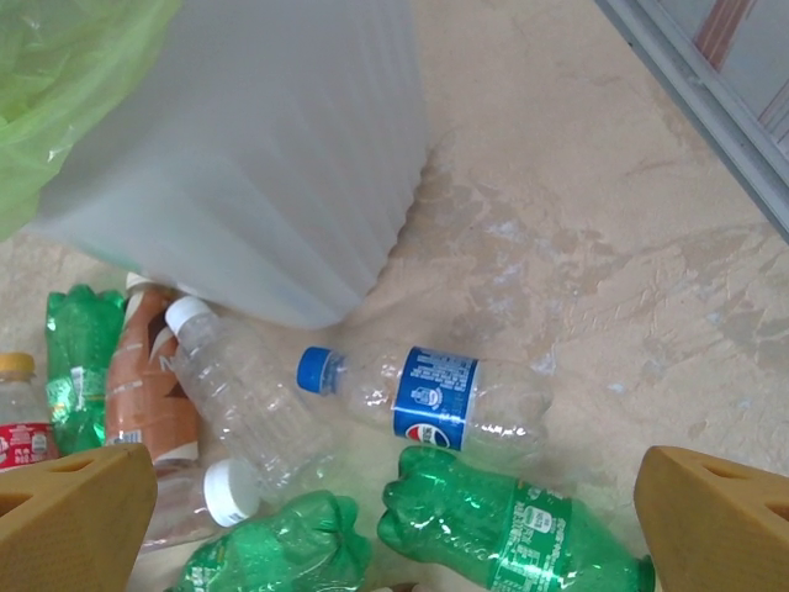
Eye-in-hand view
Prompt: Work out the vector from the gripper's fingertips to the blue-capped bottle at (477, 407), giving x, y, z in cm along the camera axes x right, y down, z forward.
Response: [4.8, 3.1, 18.1]

